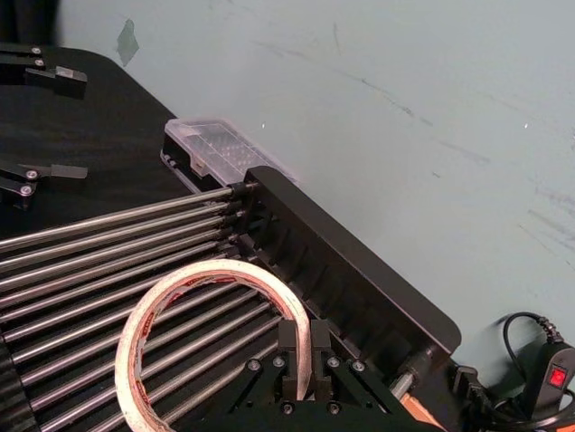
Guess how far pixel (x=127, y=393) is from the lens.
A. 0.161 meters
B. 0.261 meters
A
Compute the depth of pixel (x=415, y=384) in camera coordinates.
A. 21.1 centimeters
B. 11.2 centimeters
A
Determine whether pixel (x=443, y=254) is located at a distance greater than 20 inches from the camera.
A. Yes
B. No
B
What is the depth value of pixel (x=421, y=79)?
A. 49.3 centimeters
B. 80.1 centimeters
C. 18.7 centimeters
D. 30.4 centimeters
D
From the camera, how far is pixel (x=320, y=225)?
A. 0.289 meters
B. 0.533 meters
A
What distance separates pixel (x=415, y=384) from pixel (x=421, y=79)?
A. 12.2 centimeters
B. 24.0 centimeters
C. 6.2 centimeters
B
